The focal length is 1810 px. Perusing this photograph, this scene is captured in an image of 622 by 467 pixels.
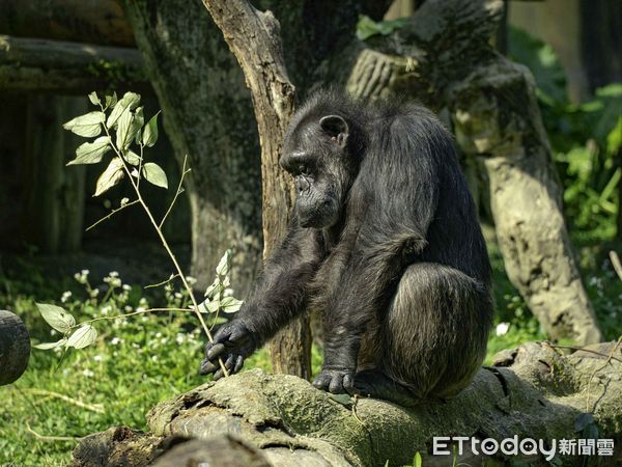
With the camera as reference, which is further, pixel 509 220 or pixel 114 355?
pixel 509 220

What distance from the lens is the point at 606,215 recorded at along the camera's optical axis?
30031mm

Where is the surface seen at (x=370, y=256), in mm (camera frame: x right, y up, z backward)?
(353, -138, -10711)

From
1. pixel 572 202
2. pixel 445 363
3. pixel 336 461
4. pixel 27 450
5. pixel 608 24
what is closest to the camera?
pixel 336 461

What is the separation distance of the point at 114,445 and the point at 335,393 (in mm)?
1444

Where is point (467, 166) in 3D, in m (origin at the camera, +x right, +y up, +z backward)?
(2.05, 0.88, -23.77)

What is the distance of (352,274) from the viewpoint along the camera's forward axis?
10852mm

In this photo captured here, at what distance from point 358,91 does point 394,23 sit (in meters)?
0.80

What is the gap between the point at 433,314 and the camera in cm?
1054

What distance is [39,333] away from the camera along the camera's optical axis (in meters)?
17.2

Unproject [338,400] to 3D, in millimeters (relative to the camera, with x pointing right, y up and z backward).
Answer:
(149, -902, -9805)

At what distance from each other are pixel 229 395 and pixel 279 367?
13.1 feet

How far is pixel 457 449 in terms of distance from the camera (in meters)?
10.4

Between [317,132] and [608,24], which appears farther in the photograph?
[608,24]

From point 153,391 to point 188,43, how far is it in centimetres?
367

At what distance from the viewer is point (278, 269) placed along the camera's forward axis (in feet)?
39.4

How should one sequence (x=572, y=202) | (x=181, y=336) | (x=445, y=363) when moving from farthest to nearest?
(x=572, y=202) > (x=181, y=336) > (x=445, y=363)

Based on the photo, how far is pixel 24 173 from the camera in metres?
21.9

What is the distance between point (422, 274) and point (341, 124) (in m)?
1.58

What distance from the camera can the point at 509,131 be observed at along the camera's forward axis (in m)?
18.5

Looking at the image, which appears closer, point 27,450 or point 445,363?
point 445,363

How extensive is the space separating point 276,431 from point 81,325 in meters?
2.56

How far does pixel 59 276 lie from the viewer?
20.4 m
